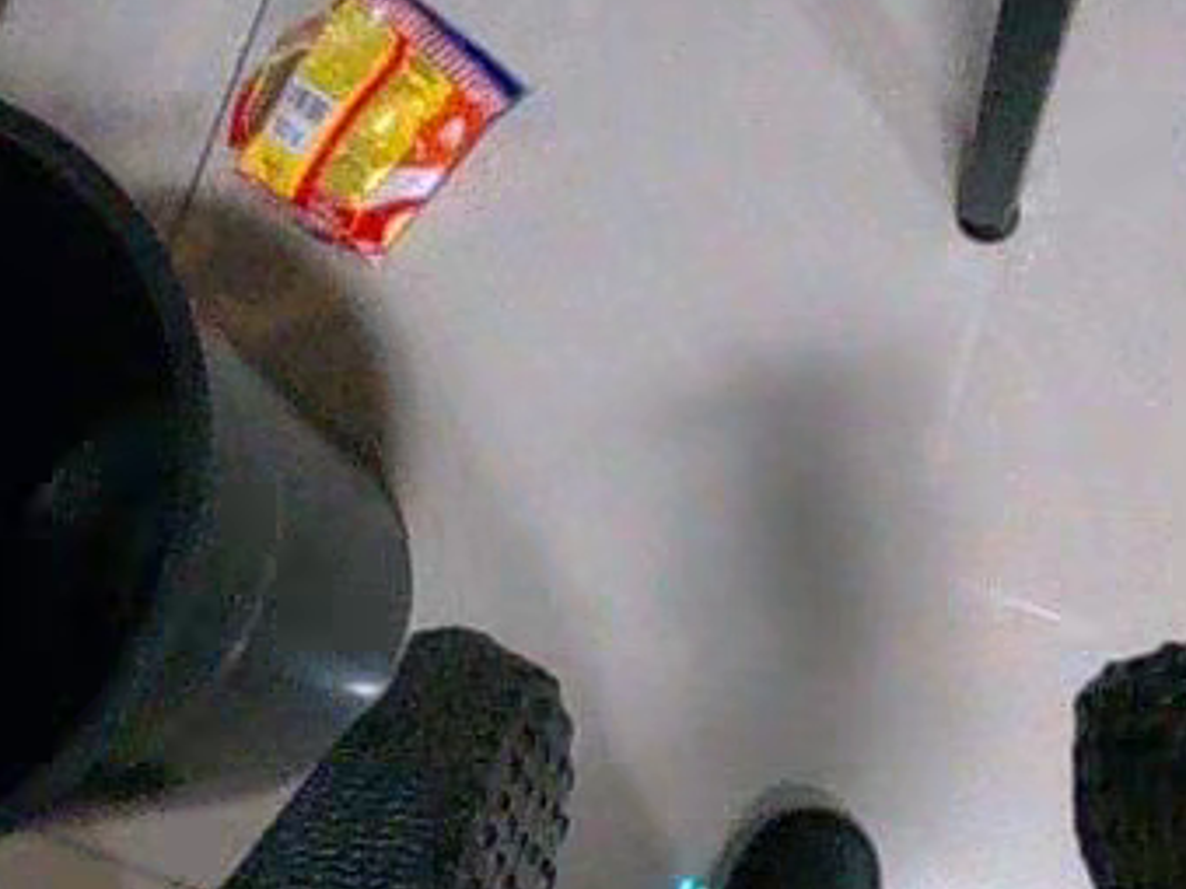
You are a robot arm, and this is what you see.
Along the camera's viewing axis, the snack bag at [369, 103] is 67.4 centimeters out.
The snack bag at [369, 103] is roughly 10.7 centimeters across.
